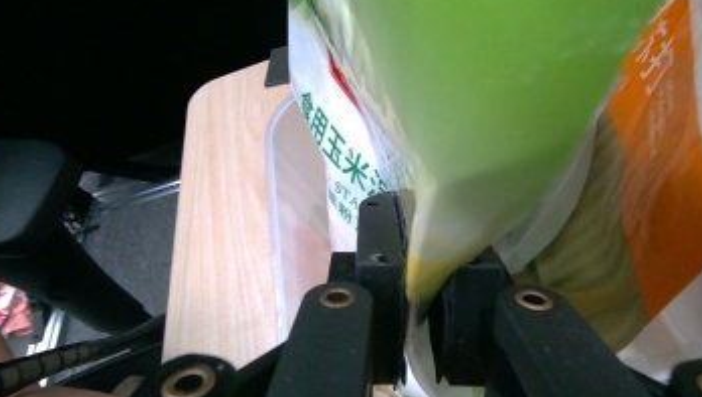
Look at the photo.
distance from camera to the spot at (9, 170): 31 cm
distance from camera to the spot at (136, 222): 125 cm
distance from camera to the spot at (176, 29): 85 cm
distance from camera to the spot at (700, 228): 8 cm
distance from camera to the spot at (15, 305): 117 cm
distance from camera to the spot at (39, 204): 29 cm
